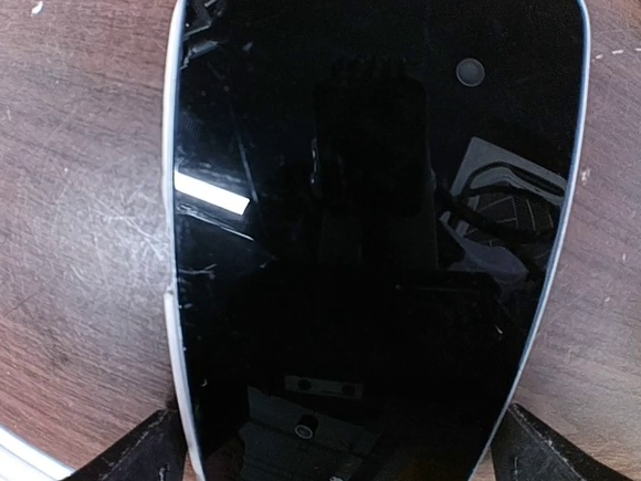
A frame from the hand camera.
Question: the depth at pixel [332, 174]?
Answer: 7 cm or so.

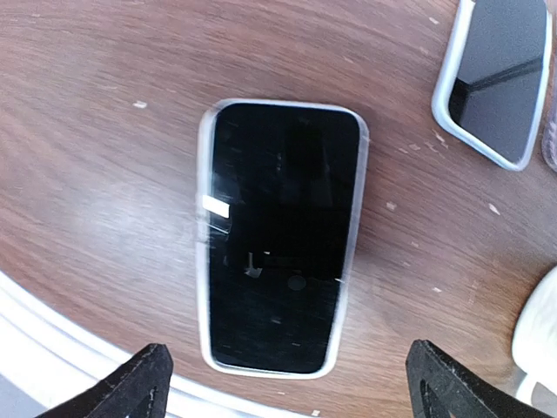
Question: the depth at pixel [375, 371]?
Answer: 17 cm or so.

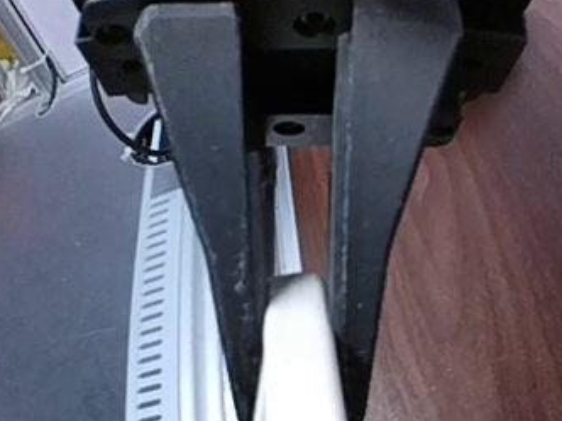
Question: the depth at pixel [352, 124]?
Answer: 10 cm or so.

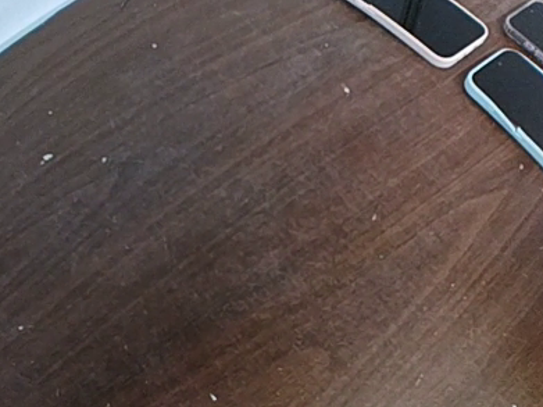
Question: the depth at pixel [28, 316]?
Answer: 30 cm or so.

